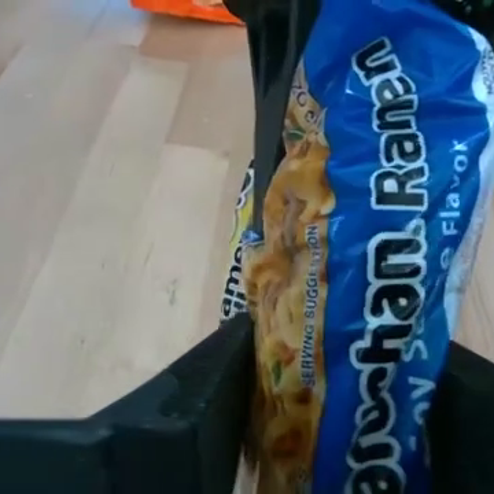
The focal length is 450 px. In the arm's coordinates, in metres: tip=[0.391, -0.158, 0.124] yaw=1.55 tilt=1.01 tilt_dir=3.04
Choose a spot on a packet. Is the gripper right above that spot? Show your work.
Packet: pixel (400, 114)
Going straight down, the gripper lands at: (318, 328)
Gap right in the picture ≈ 0.005 m
Gap up in the picture ≈ 0.014 m
Picture right, in the arm's axes = (cos(yaw), sin(yaw)) = (cos(1.55), sin(1.55)) = (0.021, 1.000)
Picture up, in the arm's axes = (-sin(yaw), cos(yaw)) = (-1.000, 0.021)
Move = gap right × picture right + gap up × picture up = 0.005 × (0.021, 1.000) + 0.014 × (-1.000, 0.021) = (-0.014, 0.005) m
Goal = tip + move = (0.391, -0.158) + (-0.014, 0.005) = (0.377, -0.153) m
Distance to move = √((-0.014)² + 0.005²) = 0.015 m
Lined up (within 0.02 m)? 0.015 < 0.02, so yes
